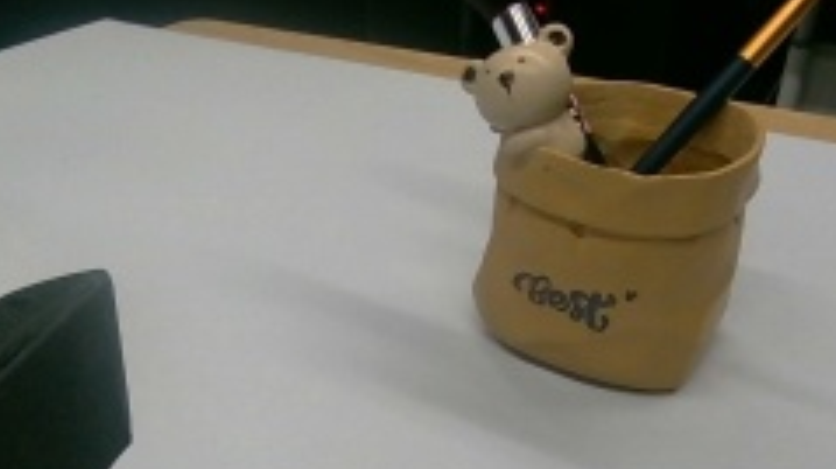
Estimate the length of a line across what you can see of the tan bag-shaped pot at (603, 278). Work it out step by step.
Physical size ~ 9.9 cm
Edges: (577, 372), (651, 84)
Size in the image = sqrt((651 - 577)**2 + (372 - 84)**2) = 297 px
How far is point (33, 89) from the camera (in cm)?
51.2
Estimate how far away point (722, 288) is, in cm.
22.9
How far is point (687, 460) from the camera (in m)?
0.218
